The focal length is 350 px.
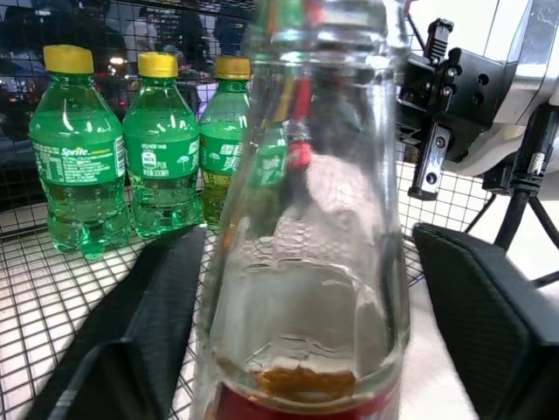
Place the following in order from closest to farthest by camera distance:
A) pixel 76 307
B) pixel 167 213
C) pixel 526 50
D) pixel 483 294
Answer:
pixel 483 294 < pixel 526 50 < pixel 76 307 < pixel 167 213

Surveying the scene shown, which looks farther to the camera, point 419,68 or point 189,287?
point 419,68

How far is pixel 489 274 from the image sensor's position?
0.219 feet

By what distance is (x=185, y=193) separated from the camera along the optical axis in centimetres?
30.0

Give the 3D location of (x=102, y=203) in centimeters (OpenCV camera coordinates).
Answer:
(-13.8, -0.7, 26.8)

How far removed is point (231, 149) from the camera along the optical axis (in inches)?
12.00

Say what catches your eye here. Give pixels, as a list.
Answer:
- glass bottle (310, 219)

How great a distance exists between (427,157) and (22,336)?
24.7 centimetres

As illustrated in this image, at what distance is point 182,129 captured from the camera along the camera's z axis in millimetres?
280

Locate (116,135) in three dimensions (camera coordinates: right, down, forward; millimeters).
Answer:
(-124, -59, 262)

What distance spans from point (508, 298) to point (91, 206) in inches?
10.90

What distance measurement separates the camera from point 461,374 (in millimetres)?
73

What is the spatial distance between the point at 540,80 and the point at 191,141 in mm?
232

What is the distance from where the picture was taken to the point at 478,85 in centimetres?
15.8

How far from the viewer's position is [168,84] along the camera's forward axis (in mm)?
271

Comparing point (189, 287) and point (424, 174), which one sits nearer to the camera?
point (189, 287)

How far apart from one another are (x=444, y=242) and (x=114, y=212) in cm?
25.9

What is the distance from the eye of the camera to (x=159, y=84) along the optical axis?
0.876 ft
